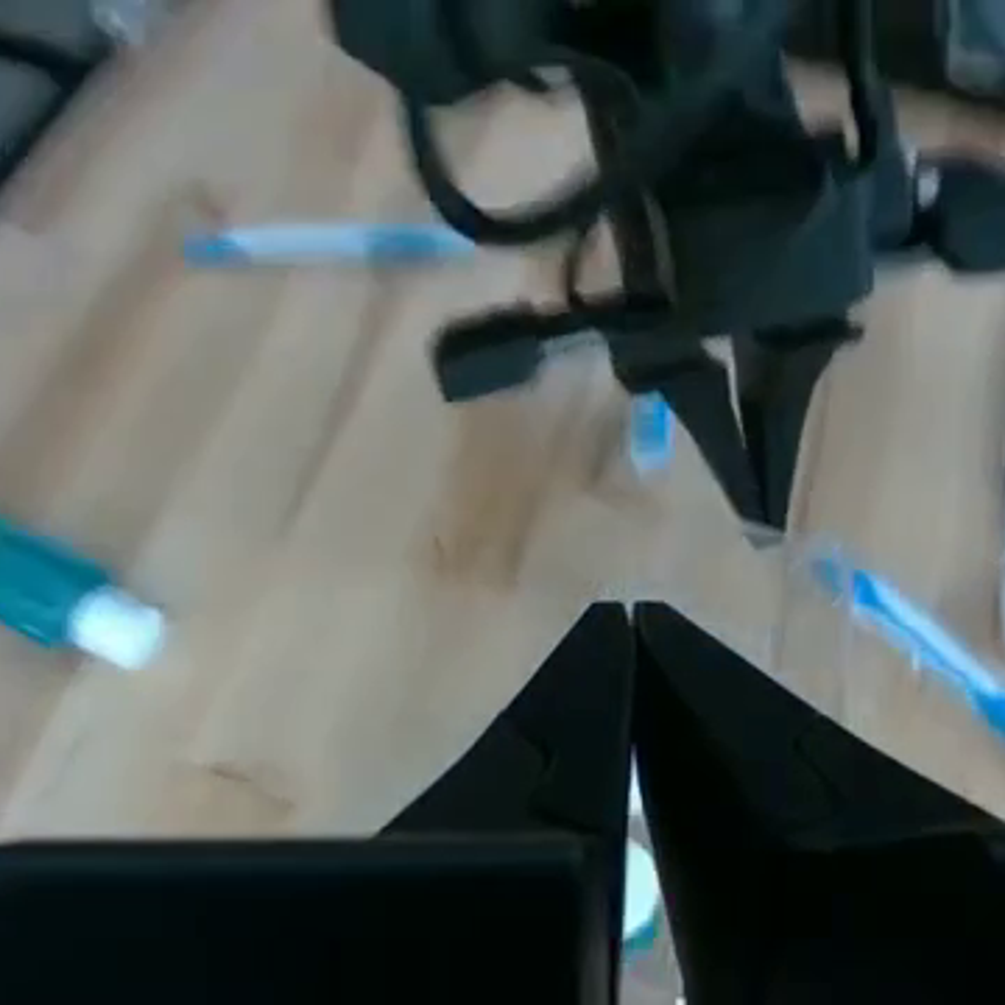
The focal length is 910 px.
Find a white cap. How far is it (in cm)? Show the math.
Pixel: (113, 623)
Edge pixels: (75, 607), (157, 648)
Size in pixels = √((157 - 75)² + (648 - 607)²) = 92 px
True size ≈ 3.0 cm
Depth = focal length · true size / size in pixels = 910 · 3.0 / 92 = 29.7 cm
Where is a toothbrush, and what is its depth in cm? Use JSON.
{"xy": [877, 604], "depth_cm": 34.1}
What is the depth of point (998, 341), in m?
0.405
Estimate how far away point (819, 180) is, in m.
0.220
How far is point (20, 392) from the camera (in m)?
0.361
